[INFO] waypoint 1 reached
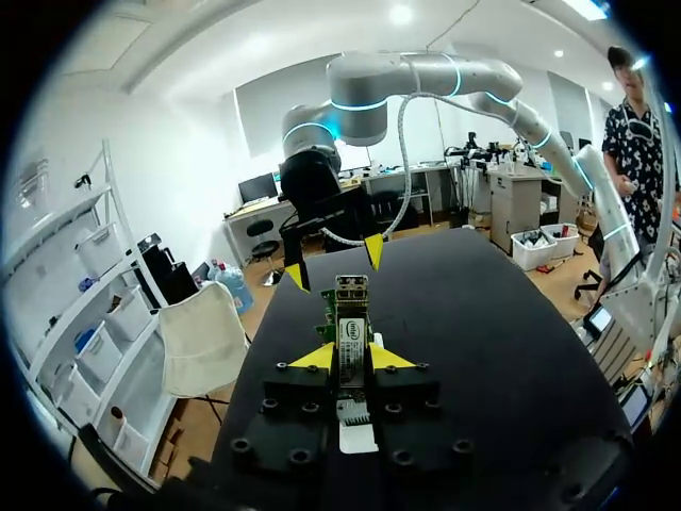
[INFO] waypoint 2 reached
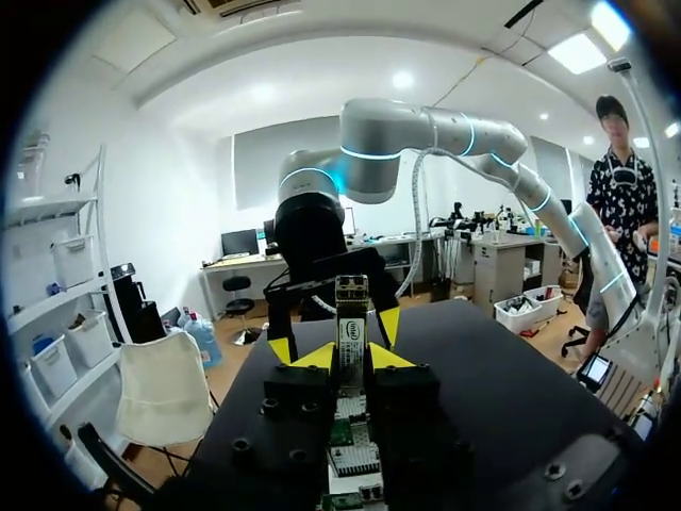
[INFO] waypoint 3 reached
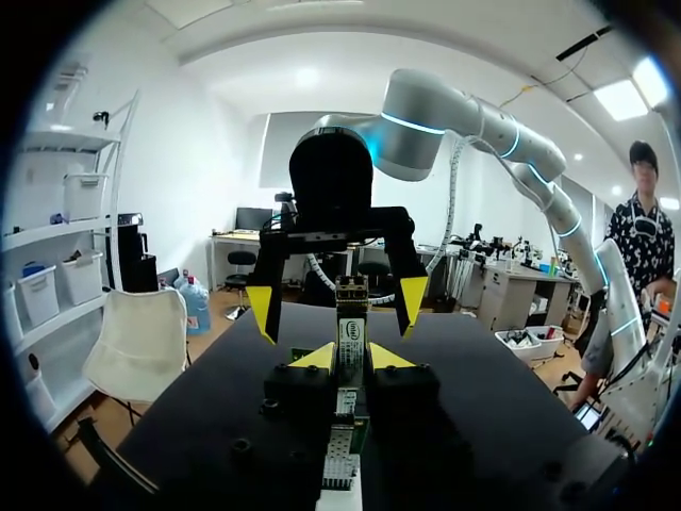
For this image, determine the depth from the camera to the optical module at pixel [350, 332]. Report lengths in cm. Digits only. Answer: 10.0
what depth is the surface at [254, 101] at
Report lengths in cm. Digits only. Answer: 223.4
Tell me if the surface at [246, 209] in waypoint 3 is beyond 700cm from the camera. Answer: no
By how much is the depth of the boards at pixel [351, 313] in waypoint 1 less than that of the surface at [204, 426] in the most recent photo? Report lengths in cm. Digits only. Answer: 8.1
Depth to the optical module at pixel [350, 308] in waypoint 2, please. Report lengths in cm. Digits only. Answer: 10.1
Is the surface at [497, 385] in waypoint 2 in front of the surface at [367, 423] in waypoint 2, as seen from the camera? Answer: no
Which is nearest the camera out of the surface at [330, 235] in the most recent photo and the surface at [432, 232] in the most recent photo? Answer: surface at [330, 235] in the most recent photo
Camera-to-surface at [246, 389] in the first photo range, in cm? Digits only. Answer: 34.7
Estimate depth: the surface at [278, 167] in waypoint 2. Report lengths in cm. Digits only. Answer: 279.6
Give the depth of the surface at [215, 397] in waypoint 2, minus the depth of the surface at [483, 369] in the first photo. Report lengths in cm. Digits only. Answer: 88.4
